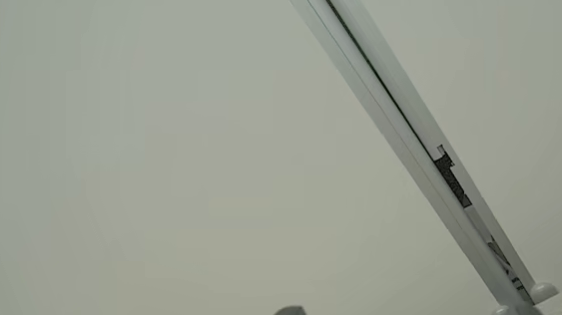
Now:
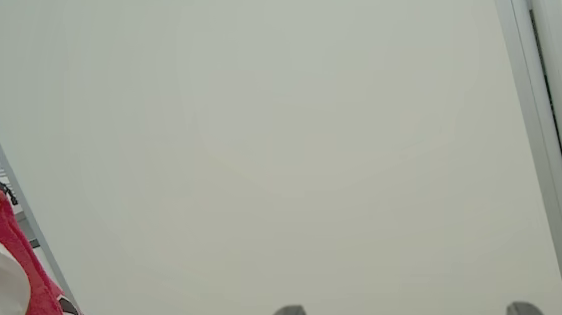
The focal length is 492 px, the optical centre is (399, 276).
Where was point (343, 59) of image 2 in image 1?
[175, 98]
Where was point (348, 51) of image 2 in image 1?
[176, 89]
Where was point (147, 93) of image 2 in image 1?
[0, 193]
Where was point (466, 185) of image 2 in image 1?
[333, 177]
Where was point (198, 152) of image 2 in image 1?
[72, 232]
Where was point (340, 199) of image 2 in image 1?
[225, 230]
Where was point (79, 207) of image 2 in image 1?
out of view
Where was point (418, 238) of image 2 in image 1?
[310, 240]
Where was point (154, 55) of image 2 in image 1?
out of view
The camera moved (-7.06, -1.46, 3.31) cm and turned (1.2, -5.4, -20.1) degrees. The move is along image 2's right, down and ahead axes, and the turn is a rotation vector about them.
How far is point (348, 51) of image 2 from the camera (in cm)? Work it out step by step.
Match in image 1: (176, 89)
Lens distortion: small
Without the rotation = (176, 89) rotated by (-1.2, 5.4, 20.1) degrees = (302, 51)
Disparity in x = 302 - 348 = -46 px
Pixels from centre = 302 - 399 = -97 px
Depth = (focal length × move right - pixels from centre × move ahead) / disparity = (492 × (-7.06) - (-97) × 3.31) / (-46) = (-3473.52 - (-321.07)) / (-46) = -3152.45 / (-46) = 68.5 cm
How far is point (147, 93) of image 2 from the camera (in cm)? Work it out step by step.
Match in image 1: (0, 193)
Lens distortion: too large to triangulate
Depth ≈ 81.3 cm
